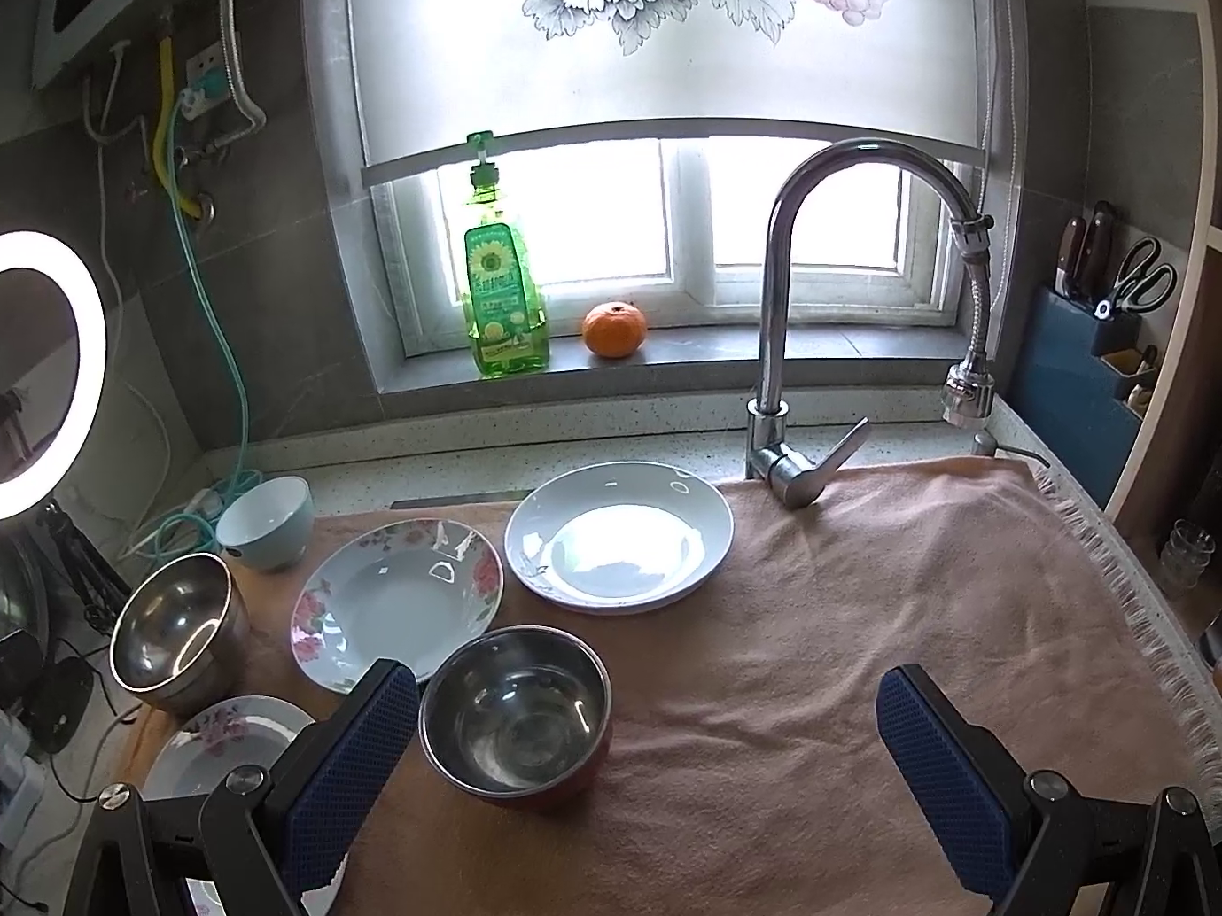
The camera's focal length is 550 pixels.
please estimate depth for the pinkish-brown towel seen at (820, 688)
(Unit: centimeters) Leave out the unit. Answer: 33.4
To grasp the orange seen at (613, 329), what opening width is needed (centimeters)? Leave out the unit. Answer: 7.5
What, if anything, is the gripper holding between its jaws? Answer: The gripper is not holding anything between its jaws.
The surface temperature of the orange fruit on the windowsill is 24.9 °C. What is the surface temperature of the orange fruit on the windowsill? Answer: 24.9 °C.
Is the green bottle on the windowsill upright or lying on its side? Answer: Upright.
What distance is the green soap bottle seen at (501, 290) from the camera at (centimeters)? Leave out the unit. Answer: 53.8
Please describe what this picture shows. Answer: The picture shows an open gripper above a pinkish-brown cloth bearing bowls and plates, with a curved metal faucet and a windowsill holding a green bottle and an orange fruit behind it.
